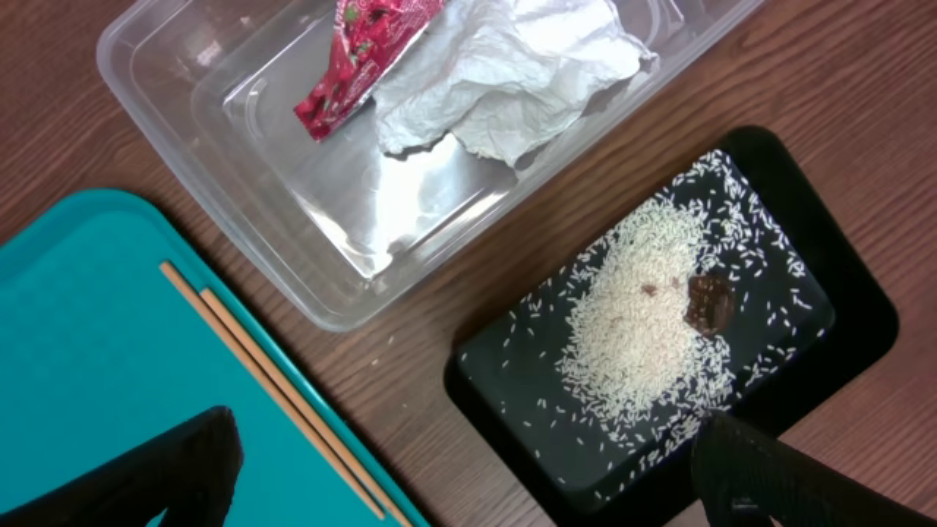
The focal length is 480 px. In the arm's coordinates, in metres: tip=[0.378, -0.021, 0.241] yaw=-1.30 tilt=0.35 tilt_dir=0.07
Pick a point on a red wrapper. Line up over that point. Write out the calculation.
Red wrapper: at (378, 24)
Going straight down, the gripper lands at: (441, 280)
Offset right in the image ≈ -0.038 m
Offset up in the image ≈ 0.161 m
Image right, in the arm's axes = (cos(yaw), sin(yaw)) = (cos(-1.30), sin(-1.30)) = (0.267, -0.964)
Image up, in the arm's axes = (-sin(yaw), cos(yaw)) = (0.964, 0.267)
Move = offset right × image right + offset up × image up = -0.038 × (0.267, -0.964) + 0.161 × (0.964, 0.267) = (0.145, 0.080) m
Goal = tip + move = (0.378, -0.021) + (0.145, 0.080) = (0.523, 0.059) m
Distance to move = √(0.145² + 0.080²) = 0.166 m
Lined up already (within 0.02 m)? 0.166 ≥ 0.02, so no
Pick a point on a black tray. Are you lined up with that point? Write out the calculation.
Black tray: at (857, 341)
Going straight down, the gripper lands at: (441, 280)
Offset right in the image ≈ 0.301 m
Offset up in the image ≈ -0.044 m
Image right, in the arm's axes = (cos(yaw), sin(yaw)) = (cos(-1.30), sin(-1.30)) = (0.267, -0.964)
Image up, in the arm's axes = (-sin(yaw), cos(yaw)) = (0.964, 0.267)
Move = offset right × image right + offset up × image up = 0.301 × (0.267, -0.964) + (-0.044) × (0.964, 0.267) = (0.038, -0.302) m
Goal = tip + move = (0.378, -0.021) + (0.038, -0.302) = (0.416, -0.323) m
Distance to move = √(0.038² + (-0.302)²) = 0.304 m
Lined up (within 0.02 m)? 0.304 ≥ 0.02, so no
